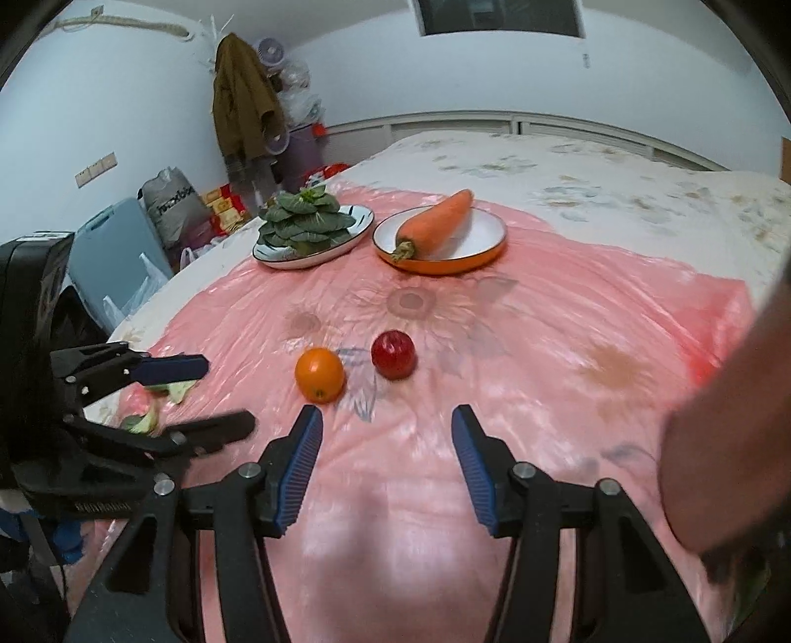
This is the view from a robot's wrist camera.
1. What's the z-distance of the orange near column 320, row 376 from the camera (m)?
Roughly 0.220m from the viewpoint.
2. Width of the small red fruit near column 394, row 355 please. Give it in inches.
About 1.3in, judging by the image.
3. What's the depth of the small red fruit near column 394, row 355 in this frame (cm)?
Somewhere near 22.0cm.
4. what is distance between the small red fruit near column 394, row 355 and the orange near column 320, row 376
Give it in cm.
That's roughly 5.7cm.
